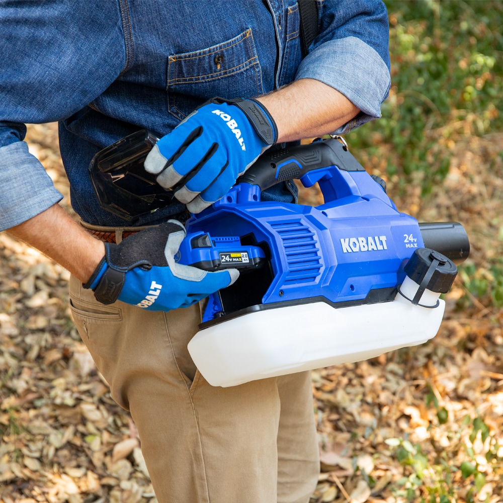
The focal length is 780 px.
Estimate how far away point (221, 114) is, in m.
0.970
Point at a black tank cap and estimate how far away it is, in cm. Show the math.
Location: (435, 275)
Edge pixels: (410, 258), (453, 281)
Span in pixels = sqrt((453 - 410)^2 + (281 - 258)^2) = 49 px
Actual span ≈ 6.6 cm
Depth = focal length * actual span / span in pixels = 780 * 6.6 / 49 = 105.1 cm
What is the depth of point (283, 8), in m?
1.086
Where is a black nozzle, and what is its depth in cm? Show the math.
Location: (446, 239)
Edge pixels: (419, 223), (469, 253)
Span in pixels = sqrt((469 - 419)^2 + (253 - 223)^2) = 58 px
Actual span ≈ 8.8 cm
Depth = focal length * actual span / span in pixels = 780 * 8.8 / 58 = 118.3 cm
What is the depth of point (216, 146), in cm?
96.0
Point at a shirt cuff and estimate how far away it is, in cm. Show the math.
Location: (350, 76)
Edge pixels: (317, 47), (381, 103)
Span in pixels = sqrt((381 - 317)^2 + (103 - 47)^2) = 85 px
Actual span ≈ 11.9 cm
Depth = focal length * actual span / span in pixels = 780 * 11.9 / 85 = 109.2 cm
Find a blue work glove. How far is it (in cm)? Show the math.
Location: (154, 272)
Edge pixels: (95, 269), (237, 275)
Span in pixels = sqrt((237 - 95)^2 + (275 - 269)^2) = 142 px
Actual span ≈ 17.6 cm
Depth = focal length * actual span / span in pixels = 780 * 17.6 / 142 = 96.7 cm
